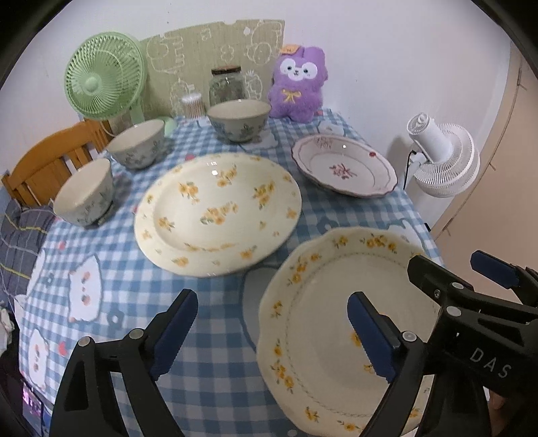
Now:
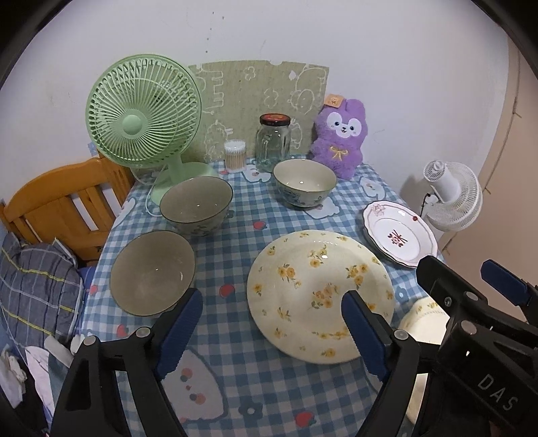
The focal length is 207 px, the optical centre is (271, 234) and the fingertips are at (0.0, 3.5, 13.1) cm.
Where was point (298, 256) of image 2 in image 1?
[205, 176]
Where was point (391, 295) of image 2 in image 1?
[293, 214]
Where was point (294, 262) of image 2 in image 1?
[200, 181]
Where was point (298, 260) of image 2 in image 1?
[205, 179]
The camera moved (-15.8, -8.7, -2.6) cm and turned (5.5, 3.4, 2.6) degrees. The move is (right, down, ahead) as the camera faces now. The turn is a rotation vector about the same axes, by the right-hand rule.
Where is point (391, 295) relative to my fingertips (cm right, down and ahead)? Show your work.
In image 1: (293, 214)
Lens distortion: too large to triangulate
Depth: about 24.7 cm
Right of the camera: about 16.8 cm
Down from the camera: about 8.6 cm
From the fingertips = (right, down, depth) - fingertips = (16.8, 8.6, 24.7) - (0.0, 3.5, 13.1) = (16.8, 5.1, 11.6) cm
Between the fingers? no
